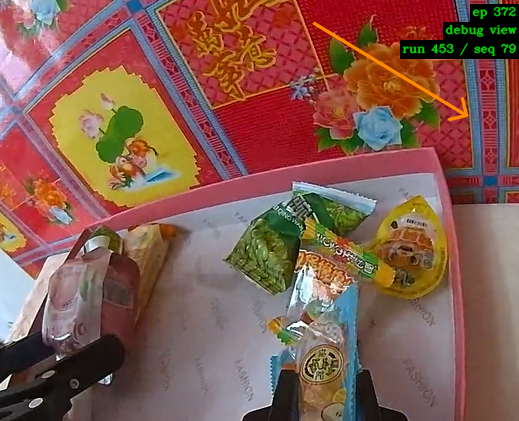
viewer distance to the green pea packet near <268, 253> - 16.7 centimeters.
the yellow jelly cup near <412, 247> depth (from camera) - 14.5 centimeters.
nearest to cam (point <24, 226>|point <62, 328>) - Point <62, 328>.
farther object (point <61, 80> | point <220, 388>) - Point <61, 80>.
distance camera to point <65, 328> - 16.8 centimeters.
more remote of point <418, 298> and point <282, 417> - Point <418, 298>.
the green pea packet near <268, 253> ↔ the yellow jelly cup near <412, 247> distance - 6.5 centimeters.
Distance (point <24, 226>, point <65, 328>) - 26.3 centimeters.
